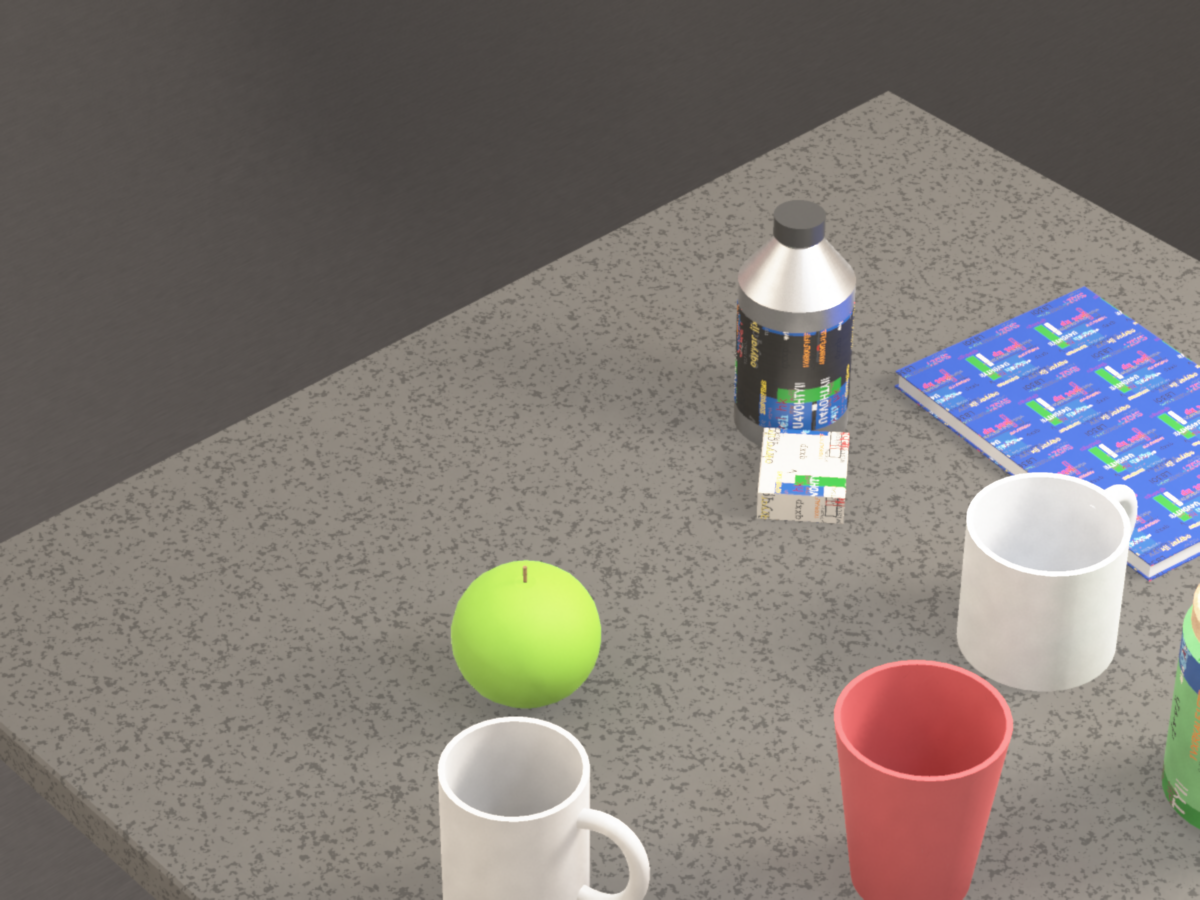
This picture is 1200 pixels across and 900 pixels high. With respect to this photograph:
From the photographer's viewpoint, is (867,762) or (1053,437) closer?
(867,762)

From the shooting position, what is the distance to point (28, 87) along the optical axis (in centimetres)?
388.1

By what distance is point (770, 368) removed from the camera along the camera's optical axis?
6.425 feet

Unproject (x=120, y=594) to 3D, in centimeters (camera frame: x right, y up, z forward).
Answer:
(-26.9, -8.1, 188.9)

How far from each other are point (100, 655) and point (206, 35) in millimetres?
2217

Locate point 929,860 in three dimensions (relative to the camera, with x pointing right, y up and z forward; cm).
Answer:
(16.3, -20.3, 165.9)

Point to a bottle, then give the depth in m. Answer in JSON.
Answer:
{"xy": [794, 329], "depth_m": 1.937}

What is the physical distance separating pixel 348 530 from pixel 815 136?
510 mm

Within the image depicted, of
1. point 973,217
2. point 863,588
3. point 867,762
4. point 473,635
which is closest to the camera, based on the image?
point 867,762

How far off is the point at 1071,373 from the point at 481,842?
58.2 centimetres

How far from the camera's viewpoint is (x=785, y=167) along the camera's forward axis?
2235mm

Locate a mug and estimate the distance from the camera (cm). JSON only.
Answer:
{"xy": [531, 845], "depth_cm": 162.5}

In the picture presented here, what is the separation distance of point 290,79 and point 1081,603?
2251 millimetres

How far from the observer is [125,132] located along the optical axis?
3805 millimetres

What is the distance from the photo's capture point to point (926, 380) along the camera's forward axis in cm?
202.8

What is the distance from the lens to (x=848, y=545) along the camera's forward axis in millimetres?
1924

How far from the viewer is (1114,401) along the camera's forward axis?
2.012m

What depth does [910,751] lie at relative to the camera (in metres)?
1.709

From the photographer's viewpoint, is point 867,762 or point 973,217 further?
point 973,217
